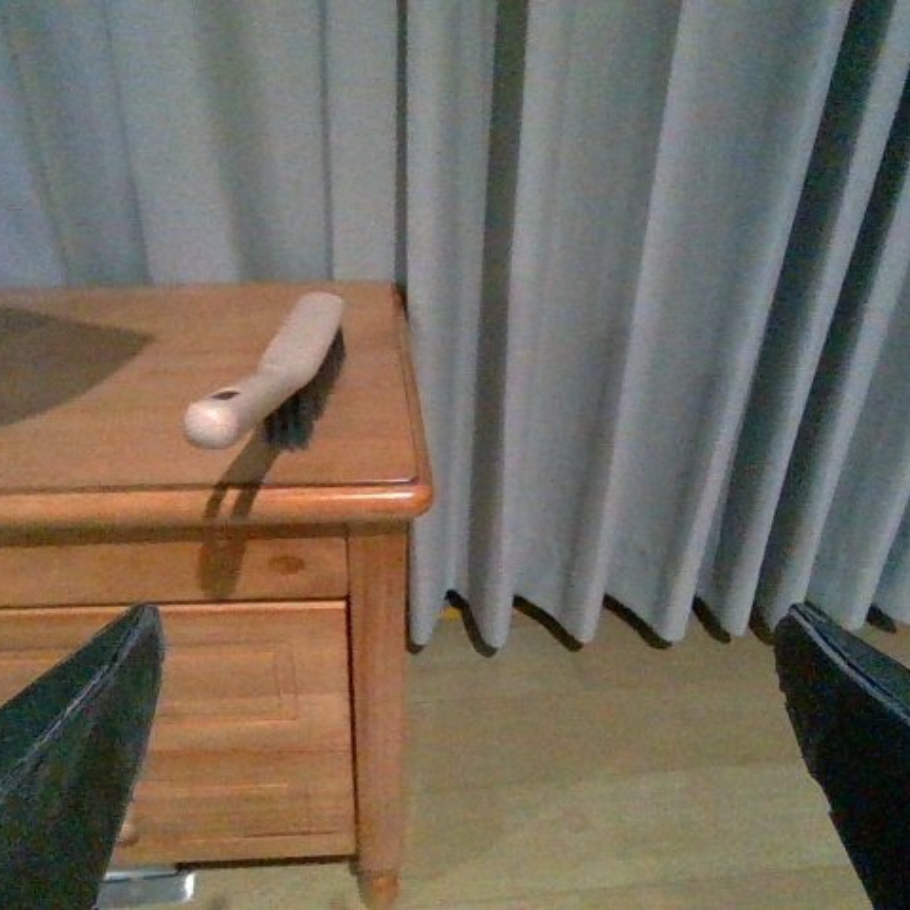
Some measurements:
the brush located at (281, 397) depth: 43 cm.
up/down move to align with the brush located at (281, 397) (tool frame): 11 cm down.
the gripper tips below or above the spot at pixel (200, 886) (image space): Above.
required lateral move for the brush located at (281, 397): Left.
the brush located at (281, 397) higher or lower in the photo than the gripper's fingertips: Higher.
